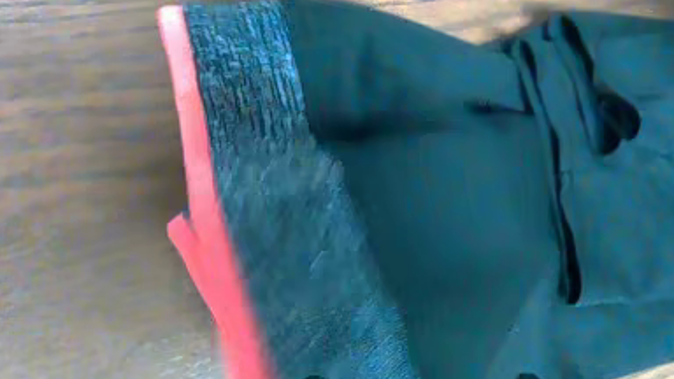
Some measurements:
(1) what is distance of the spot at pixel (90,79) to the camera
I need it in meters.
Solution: Approx. 0.244 m.
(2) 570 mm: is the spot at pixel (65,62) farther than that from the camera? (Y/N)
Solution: N.
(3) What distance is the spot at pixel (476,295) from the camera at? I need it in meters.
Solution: Approx. 0.235 m.
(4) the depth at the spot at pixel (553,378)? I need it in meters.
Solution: Approx. 0.243 m.
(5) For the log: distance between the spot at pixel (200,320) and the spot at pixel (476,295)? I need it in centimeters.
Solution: Approx. 11.1 cm.
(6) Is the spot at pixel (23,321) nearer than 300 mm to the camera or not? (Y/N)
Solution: Y.
